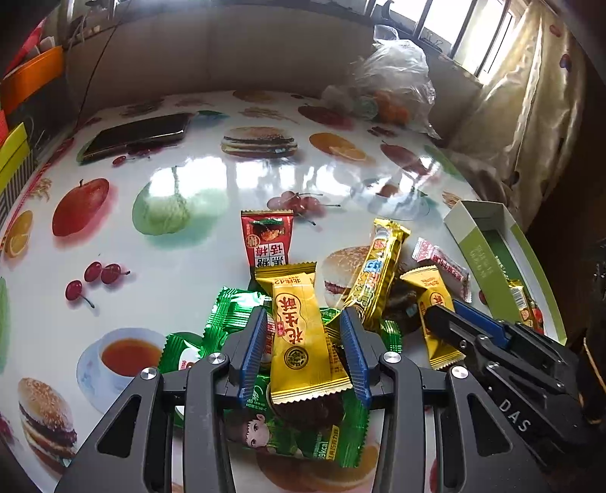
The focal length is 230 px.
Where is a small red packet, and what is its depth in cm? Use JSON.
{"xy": [268, 230], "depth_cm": 16.3}
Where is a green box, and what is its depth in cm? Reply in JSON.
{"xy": [497, 240], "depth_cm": 25.5}
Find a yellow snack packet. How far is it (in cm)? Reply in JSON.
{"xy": [308, 368], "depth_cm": 10.2}
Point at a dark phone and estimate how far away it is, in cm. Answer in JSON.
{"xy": [158, 131], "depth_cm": 23.0}
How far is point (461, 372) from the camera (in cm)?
6.1
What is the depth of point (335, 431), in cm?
10.1
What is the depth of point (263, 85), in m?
0.382
